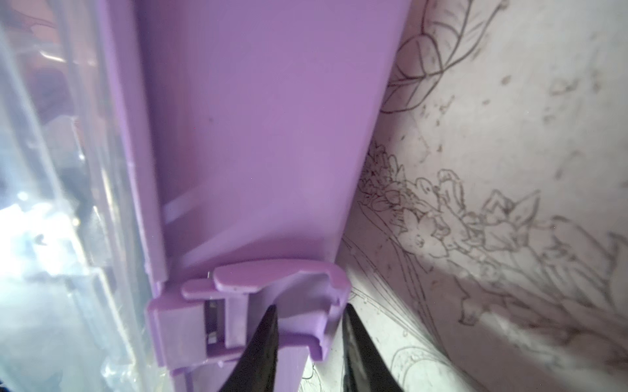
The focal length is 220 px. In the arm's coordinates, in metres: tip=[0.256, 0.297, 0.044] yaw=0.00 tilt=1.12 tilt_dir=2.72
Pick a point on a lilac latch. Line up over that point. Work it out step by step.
Lilac latch: pixel (271, 275)
Where the gripper would land: (310, 317)
Gap right in the image: about 0.008 m (measured in the arm's xy plane; from this camera angle, the point appears left of the landing spot)
Gap up in the image: about 0.025 m
Image right, in the arm's axes = (cos(yaw), sin(yaw)) = (cos(0.00), sin(0.00)) = (1.000, 0.000)
Image up, in the arm's axes = (-sin(yaw), cos(yaw)) = (0.000, 1.000)
Move = gap right * image right + gap up * image up = 0.008 * (1.000, 0.000) + 0.025 * (0.000, 1.000) = (0.008, 0.025) m
New position = tip + move = (0.256, 0.297) + (0.008, 0.025) = (0.264, 0.322) m
Distance to move = sqrt(0.008^2 + 0.025^2) = 0.026 m
Already lined up (within 0.02 m)? 0.026 >= 0.02, so no
